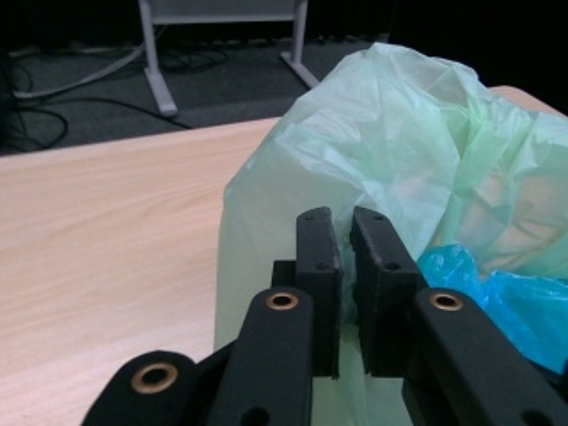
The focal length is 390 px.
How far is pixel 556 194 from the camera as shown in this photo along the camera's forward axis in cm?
17.2

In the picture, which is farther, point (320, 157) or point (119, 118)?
point (119, 118)

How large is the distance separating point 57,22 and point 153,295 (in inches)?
84.10

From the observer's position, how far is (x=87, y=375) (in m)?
0.233

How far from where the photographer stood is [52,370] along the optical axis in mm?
234

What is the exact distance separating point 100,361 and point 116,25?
218.2cm

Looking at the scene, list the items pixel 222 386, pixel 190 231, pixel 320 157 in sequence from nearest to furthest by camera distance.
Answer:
pixel 222 386 < pixel 320 157 < pixel 190 231

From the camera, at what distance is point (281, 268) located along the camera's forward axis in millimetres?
89

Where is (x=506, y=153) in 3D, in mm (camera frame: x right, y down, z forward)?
(104, -28, 173)

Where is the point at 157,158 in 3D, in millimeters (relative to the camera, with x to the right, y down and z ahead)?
(-124, -53, 385)

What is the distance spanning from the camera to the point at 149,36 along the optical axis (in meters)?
1.725

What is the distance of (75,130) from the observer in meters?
1.539

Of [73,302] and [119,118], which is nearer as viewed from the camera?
[73,302]

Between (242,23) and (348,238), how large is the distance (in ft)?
7.909

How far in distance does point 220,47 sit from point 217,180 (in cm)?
208.7

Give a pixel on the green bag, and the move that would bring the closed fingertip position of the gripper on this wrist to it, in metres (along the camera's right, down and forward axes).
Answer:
(462,151), offset (0.066, -0.036, 0.060)

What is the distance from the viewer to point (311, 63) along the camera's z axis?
2201mm

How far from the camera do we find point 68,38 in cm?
195.7
